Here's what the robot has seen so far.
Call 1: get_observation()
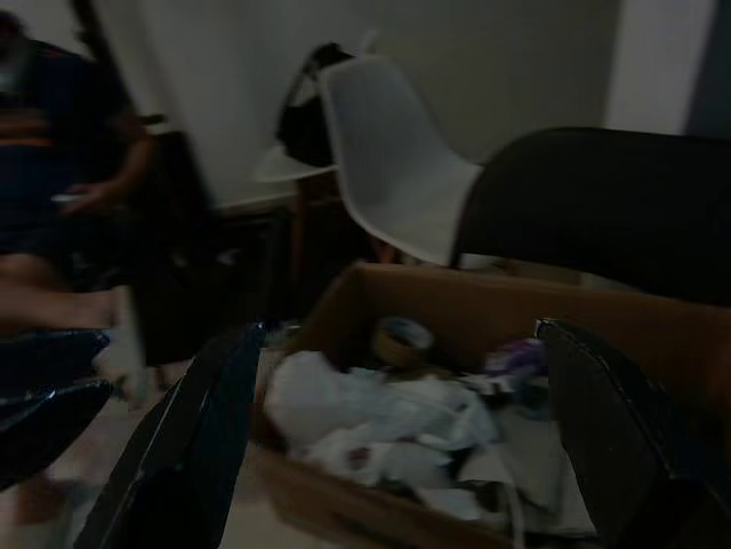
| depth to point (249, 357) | 99 mm |
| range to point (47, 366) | 172 mm |
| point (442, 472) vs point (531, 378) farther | point (531, 378) |
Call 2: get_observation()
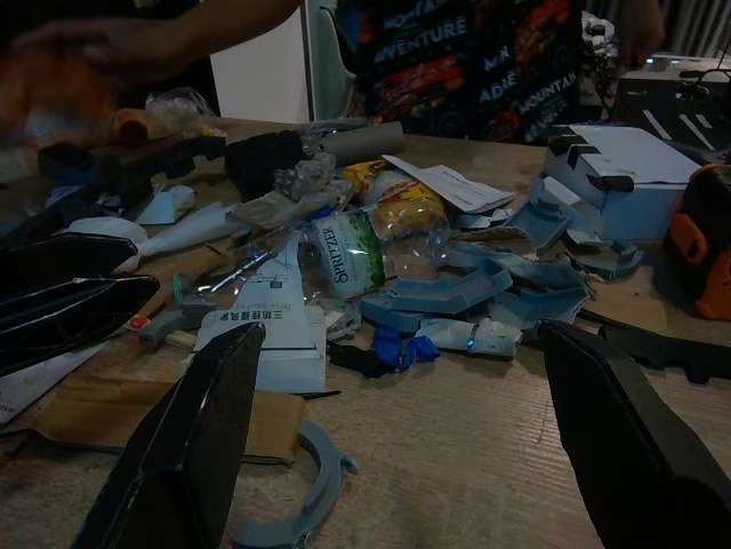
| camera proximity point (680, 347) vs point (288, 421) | point (288, 421) |
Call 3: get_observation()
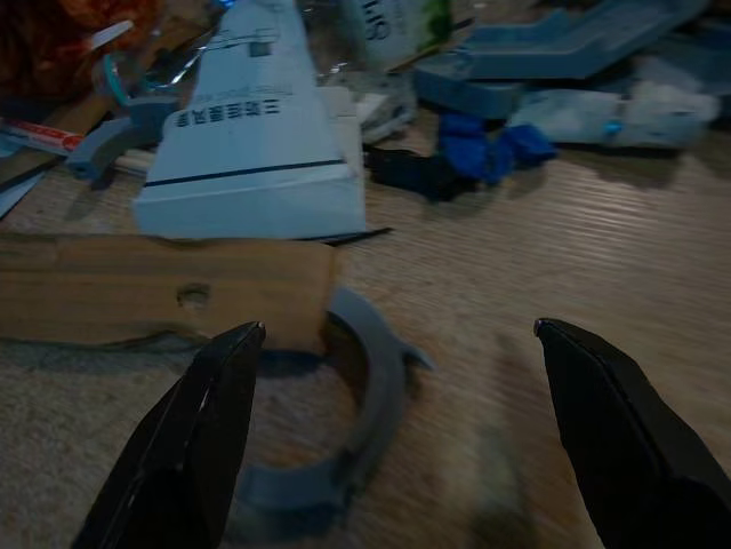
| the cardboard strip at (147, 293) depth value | 153 mm |
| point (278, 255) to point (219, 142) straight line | 44 mm |
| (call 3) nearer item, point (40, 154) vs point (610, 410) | point (610, 410) |
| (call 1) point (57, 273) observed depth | 1040 mm |
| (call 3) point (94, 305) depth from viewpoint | 154 mm |
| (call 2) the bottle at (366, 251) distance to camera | 317 mm |
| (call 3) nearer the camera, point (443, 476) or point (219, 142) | point (443, 476) |
